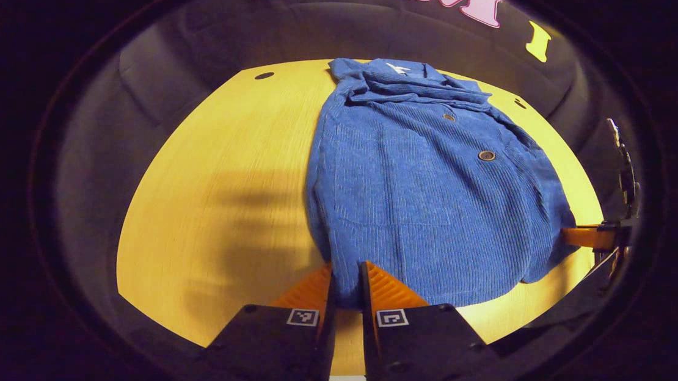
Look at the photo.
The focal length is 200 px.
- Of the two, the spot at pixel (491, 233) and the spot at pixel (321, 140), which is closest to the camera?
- The spot at pixel (491, 233)
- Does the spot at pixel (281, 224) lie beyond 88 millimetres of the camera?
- Yes
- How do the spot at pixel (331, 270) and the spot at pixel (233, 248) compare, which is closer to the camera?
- The spot at pixel (331, 270)
